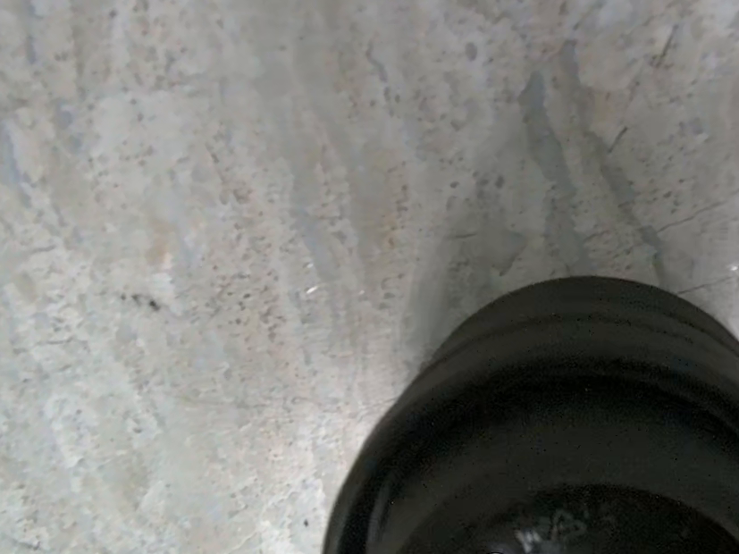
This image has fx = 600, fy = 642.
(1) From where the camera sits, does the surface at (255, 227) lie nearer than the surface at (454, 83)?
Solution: No
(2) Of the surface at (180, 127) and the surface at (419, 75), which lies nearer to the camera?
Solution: The surface at (419, 75)
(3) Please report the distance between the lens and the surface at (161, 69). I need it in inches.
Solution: 5.7 inches
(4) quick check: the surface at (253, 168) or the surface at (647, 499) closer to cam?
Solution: The surface at (647, 499)
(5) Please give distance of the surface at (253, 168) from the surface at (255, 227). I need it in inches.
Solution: 0.5 inches
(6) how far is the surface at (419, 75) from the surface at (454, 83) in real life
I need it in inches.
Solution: 0.3 inches
